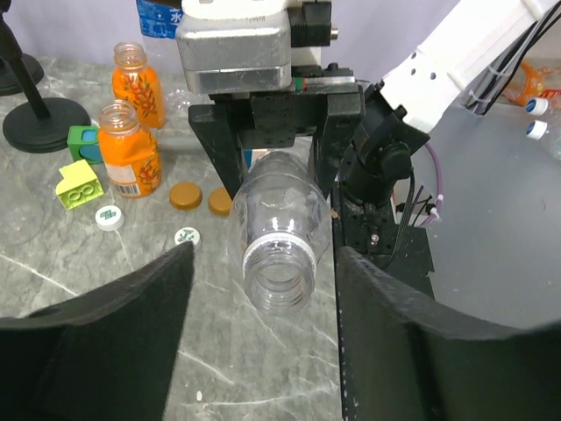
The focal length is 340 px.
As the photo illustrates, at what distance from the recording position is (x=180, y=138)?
1.606 ft

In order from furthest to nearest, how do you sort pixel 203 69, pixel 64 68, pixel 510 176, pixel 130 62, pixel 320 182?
pixel 64 68 > pixel 510 176 > pixel 130 62 > pixel 320 182 > pixel 203 69

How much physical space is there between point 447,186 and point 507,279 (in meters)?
0.156

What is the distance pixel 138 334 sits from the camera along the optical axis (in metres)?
0.091

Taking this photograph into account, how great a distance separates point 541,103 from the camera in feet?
2.044

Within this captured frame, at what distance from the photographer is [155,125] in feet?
1.667

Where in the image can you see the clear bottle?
(279,230)

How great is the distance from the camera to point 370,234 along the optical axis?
0.434 m

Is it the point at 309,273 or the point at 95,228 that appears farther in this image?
the point at 95,228

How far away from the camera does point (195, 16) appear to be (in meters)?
0.123

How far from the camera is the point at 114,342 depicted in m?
0.078

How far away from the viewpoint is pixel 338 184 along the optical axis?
0.486m

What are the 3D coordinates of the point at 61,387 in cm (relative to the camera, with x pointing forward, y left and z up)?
(6.2, 3.9, -3.2)

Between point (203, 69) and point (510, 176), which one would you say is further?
point (510, 176)

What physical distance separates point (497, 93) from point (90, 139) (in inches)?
26.30

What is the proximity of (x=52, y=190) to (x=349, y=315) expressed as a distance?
0.442m

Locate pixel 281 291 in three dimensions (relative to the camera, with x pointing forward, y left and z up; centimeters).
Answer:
(14.3, -0.1, -3.3)

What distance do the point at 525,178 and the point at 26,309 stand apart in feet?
2.299
